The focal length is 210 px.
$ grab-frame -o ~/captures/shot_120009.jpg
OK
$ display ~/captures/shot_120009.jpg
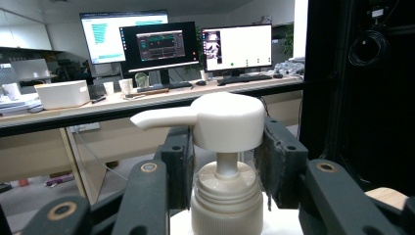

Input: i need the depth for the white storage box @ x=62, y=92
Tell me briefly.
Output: Around 1.28 meters.
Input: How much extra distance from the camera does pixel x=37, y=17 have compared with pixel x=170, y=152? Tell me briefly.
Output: Roughly 4.36 meters.
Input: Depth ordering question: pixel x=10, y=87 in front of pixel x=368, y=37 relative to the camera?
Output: no
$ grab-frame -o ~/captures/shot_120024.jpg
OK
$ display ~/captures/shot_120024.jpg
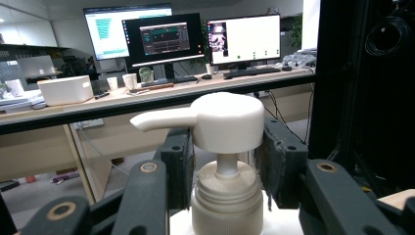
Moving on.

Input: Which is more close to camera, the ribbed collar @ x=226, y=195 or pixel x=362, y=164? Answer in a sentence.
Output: The ribbed collar @ x=226, y=195 is nearer.
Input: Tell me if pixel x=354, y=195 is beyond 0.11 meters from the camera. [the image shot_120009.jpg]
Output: no
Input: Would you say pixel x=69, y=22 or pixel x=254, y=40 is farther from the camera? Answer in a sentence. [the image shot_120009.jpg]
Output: Pixel x=69, y=22 is the more distant one.
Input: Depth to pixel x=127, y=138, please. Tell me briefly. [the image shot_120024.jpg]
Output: 1.42 meters, roughly.
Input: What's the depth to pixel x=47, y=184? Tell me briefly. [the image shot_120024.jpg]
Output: Approximately 1.79 meters.
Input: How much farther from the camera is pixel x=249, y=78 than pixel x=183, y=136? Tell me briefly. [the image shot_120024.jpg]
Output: by 1.43 meters
